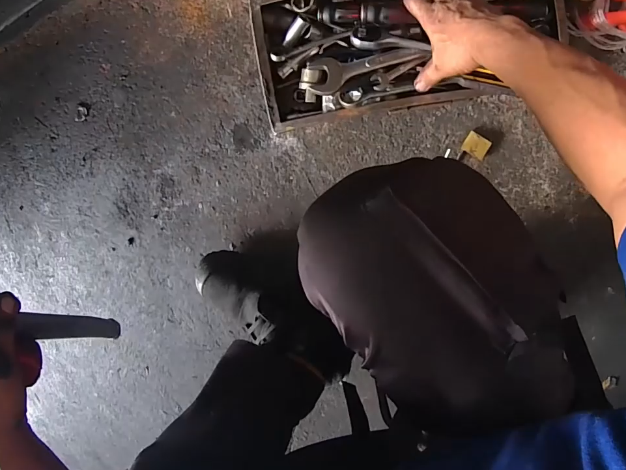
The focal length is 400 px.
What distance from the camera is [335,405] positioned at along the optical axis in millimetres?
480

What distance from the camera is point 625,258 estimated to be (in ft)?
0.65

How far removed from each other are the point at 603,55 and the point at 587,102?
1.157ft

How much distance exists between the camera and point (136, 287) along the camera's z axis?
69.7 centimetres

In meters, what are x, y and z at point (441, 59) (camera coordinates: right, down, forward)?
(0.133, -0.191, 0.388)

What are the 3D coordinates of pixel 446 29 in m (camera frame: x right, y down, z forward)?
(0.132, -0.218, 0.366)

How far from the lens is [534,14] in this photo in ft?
1.41

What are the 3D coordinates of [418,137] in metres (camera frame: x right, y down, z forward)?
(0.147, -0.138, 0.541)

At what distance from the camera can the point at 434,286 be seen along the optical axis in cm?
26.7

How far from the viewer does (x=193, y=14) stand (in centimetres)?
49.7

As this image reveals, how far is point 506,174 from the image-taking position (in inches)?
21.44

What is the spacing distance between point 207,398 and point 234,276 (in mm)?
303

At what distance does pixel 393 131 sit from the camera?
1.782 feet

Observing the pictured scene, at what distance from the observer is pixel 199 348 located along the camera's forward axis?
28.18 inches

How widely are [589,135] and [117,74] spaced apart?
2.058 feet
